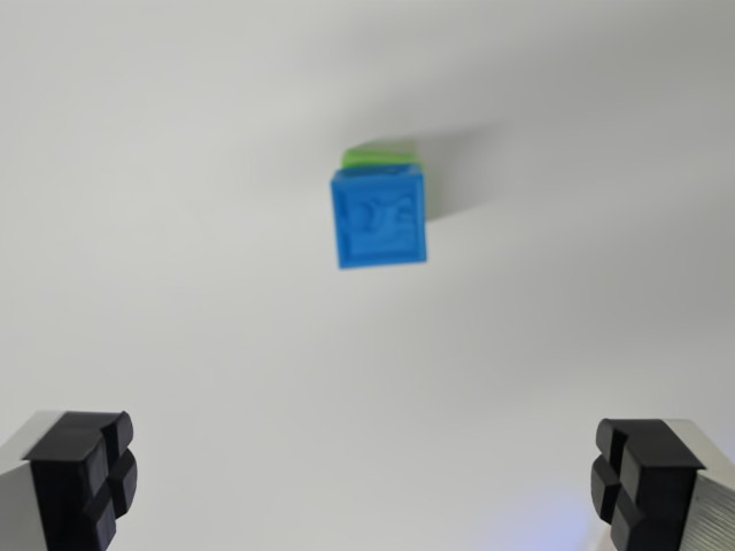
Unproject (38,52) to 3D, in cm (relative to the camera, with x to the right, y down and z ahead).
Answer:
(-23.8, -15.9, 41.2)

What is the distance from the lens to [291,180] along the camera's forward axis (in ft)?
1.432

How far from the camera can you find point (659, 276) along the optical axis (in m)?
0.455

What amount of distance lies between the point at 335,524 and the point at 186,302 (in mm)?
240

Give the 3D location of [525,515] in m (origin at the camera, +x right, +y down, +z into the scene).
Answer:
(0.133, 0.213, 0.522)

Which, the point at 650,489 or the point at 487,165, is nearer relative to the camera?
the point at 650,489

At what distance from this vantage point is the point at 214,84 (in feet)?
1.368

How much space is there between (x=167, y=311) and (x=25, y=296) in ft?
0.365

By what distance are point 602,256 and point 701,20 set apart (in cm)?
17.5

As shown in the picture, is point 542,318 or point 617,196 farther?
point 542,318

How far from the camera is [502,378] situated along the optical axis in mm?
482

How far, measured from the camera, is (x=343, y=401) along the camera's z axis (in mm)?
490

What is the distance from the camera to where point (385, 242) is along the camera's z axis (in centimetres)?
34.4

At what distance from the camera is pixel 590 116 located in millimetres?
421

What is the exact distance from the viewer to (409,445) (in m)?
0.502

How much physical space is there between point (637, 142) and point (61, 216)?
43.4 cm

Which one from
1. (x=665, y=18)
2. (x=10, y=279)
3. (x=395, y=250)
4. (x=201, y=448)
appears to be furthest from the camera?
(x=201, y=448)

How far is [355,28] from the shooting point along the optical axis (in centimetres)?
40.5

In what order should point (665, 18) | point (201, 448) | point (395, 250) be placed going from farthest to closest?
1. point (201, 448)
2. point (665, 18)
3. point (395, 250)

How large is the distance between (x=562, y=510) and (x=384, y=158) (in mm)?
348

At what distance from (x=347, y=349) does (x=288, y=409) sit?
0.074 meters

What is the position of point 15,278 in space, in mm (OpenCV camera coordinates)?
(-284, 1, 461)

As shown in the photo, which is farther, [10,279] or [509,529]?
[509,529]
